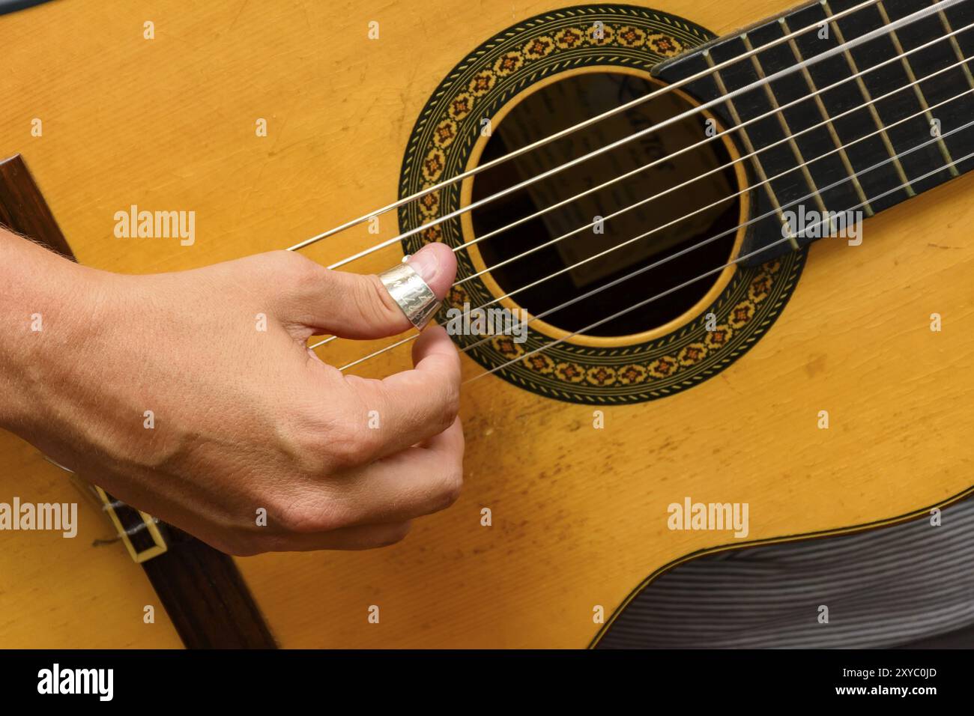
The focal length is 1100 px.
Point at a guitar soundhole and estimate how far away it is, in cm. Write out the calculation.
Location: (606, 204)
Opposite edges: (503, 116), (705, 293)
Size in the image = √((705 − 503)² + (293 − 116)²) = 269 px
Real size ≈ 8.5 cm
Depth = focal length × real size / size in the image = 1100 × 8.5 / 269 = 34.8 cm
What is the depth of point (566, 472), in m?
0.343
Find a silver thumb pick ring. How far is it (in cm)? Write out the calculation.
Location: (410, 293)
Opposite edges: (390, 268), (429, 317)
Size in the image = √((429 − 390)² + (317 − 268)²) = 63 px
Real size ≈ 1.7 cm
Depth = focal length × real size / size in the image = 1100 × 1.7 / 63 = 29.7 cm
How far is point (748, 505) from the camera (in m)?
0.346
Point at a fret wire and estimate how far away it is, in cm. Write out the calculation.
Location: (750, 147)
Opposite edges: (705, 49), (797, 249)
Size in the image = √((797 − 705)² + (249 − 49)²) = 220 px
Real size ≈ 6.5 cm
Depth = focal length × real size / size in the image = 1100 × 6.5 / 220 = 32.5 cm
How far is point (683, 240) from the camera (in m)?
0.349
